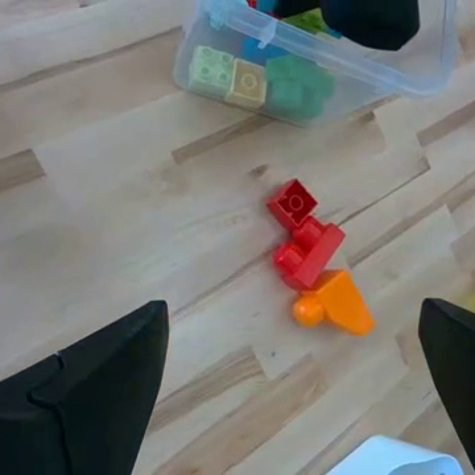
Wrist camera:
(1) Switching this landscape shot to portrait by rotating it 90 degrees to the right, is the green block at [210, 67] below or above the orange block at [333, 302]?
Solution: Above
(2) Suppose the orange block at [333, 302] gets towed away from the green block at [210, 67]. Which side of the orange block at [333, 302] is at the front, left or right?
Solution: Right
